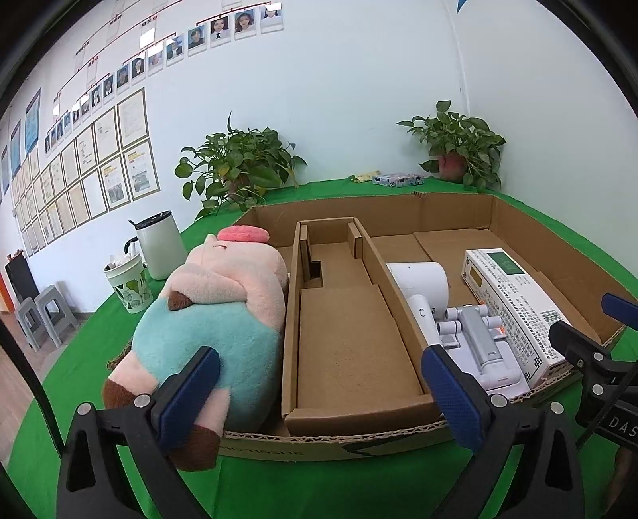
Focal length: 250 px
1. How far away from the viewer does pixel (514,350) sit?
0.16 m.
2. Can you tell me whether pixel (379,216) or pixel (329,235) is closer to the camera?
Pixel (329,235).
3. How much further from the lens than pixel (198,406) is pixel (314,462)?
0.05 m.
4. Tell me the distance from the camera to pixel (140,217).
1.13 m.
5. What's the depth to pixel (142,130)?
0.89 m.
